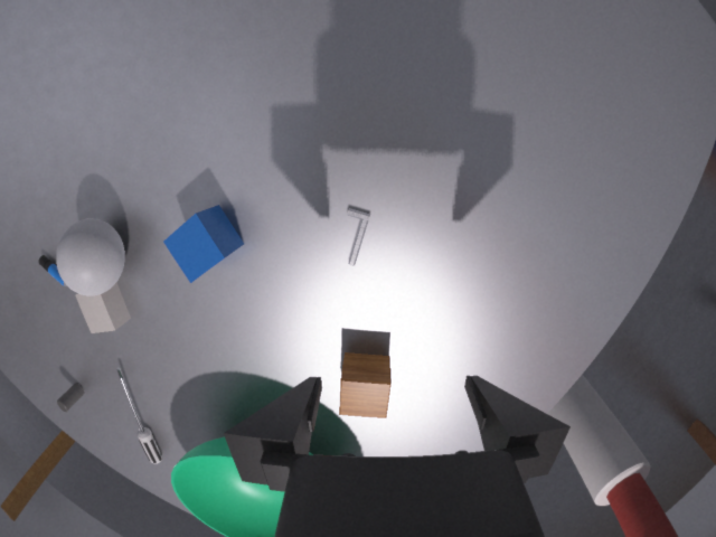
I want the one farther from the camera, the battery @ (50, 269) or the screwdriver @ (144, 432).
the screwdriver

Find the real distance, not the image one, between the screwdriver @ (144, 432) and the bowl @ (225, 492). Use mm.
106 mm

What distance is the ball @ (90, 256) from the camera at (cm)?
17.4 cm

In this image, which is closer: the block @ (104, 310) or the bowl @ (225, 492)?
the block

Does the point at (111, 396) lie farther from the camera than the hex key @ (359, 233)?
yes

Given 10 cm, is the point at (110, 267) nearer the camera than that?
no

